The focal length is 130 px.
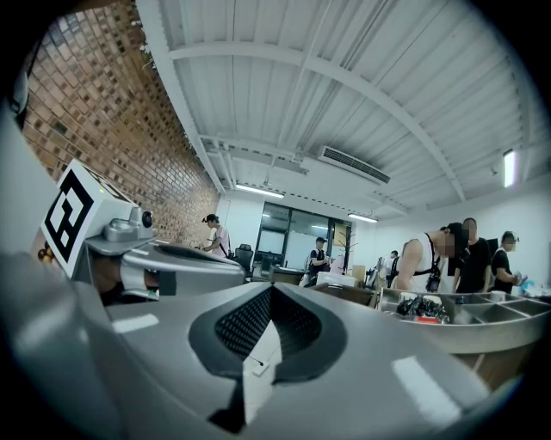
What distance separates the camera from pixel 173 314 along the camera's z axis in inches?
1.76
